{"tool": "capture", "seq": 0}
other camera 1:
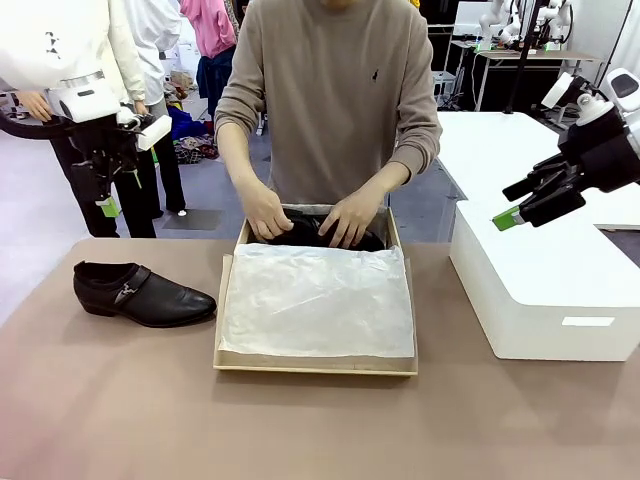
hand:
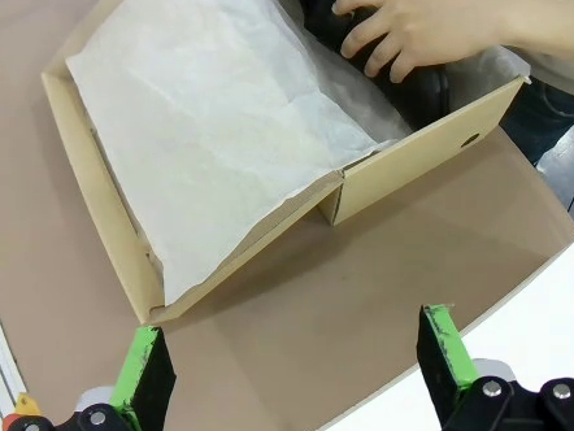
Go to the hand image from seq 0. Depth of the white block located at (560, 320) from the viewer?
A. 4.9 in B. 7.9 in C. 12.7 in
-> C
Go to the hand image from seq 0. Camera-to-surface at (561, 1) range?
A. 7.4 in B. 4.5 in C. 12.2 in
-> C
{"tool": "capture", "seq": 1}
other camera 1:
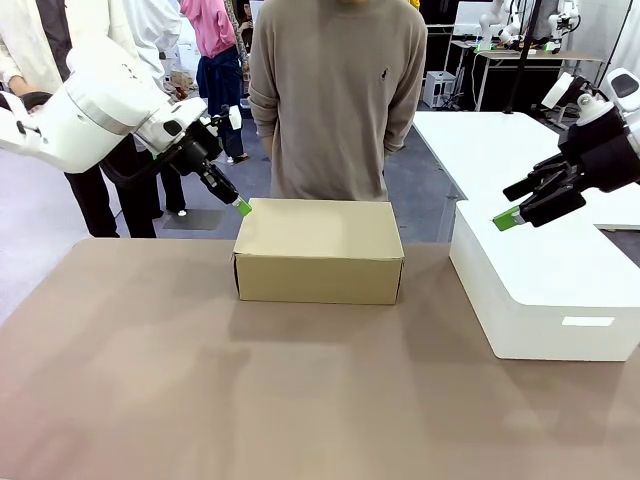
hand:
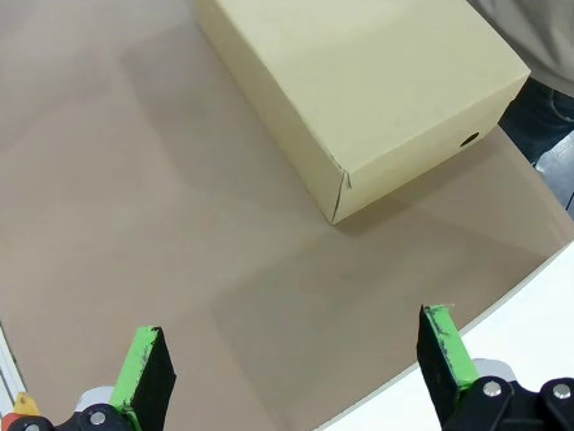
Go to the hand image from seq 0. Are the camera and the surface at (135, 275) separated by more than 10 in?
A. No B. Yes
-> B
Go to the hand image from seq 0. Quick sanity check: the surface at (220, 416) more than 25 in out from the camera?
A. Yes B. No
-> B
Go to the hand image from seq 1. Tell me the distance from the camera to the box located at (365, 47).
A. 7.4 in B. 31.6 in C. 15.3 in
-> C
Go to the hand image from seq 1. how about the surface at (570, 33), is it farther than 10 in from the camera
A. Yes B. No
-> A
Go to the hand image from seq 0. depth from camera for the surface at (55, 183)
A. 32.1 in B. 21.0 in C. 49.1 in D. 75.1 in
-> B
